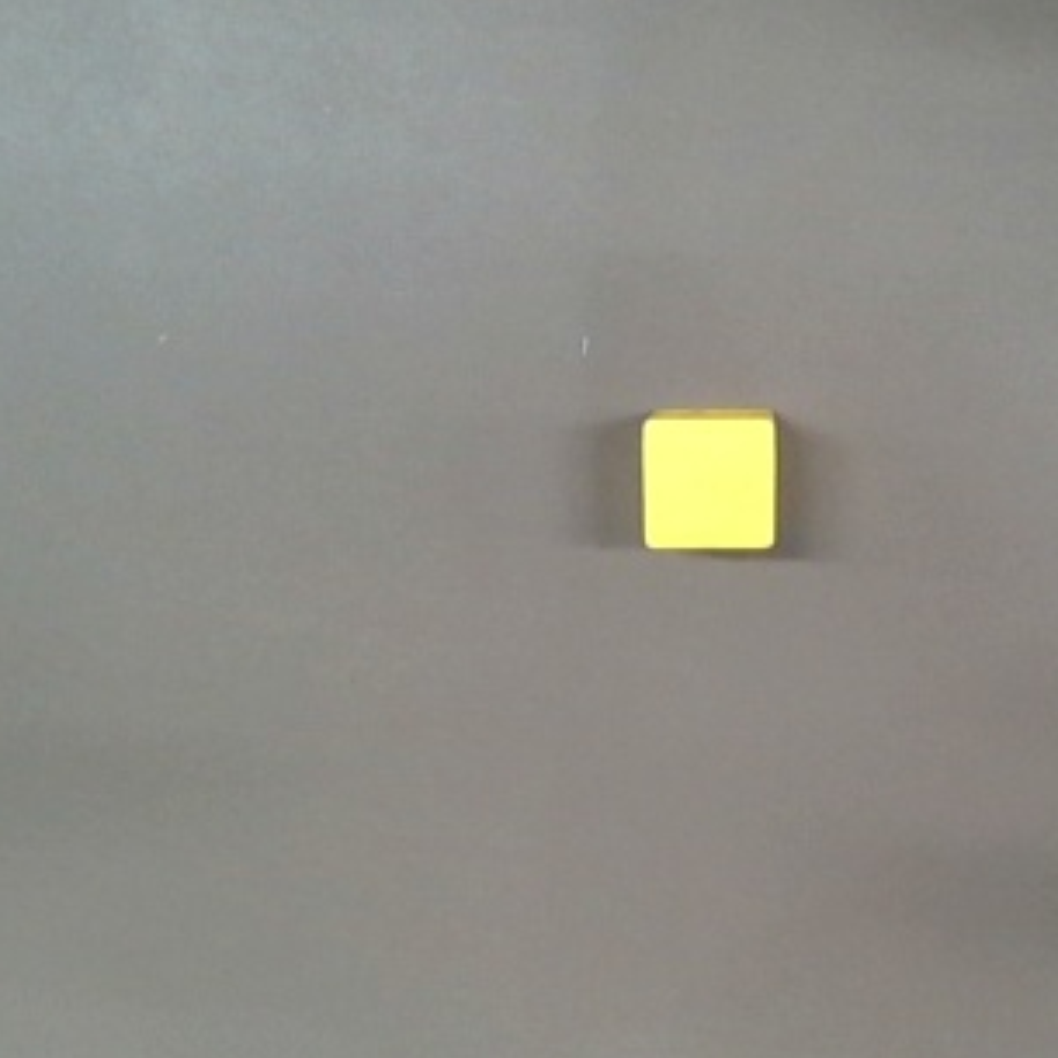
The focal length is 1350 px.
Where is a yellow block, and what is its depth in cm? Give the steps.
Location: (705, 463)
Edge pixels: (709, 411), (709, 549)
Apparent size = 549 - 411 = 138 px
True size: about 5.0 cm
Distance = focal length * true size / apparent size = 1350 * 5.0 / 138 = 48.9 cm
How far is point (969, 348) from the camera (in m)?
0.538
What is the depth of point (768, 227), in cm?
52.9
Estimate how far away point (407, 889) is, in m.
0.602
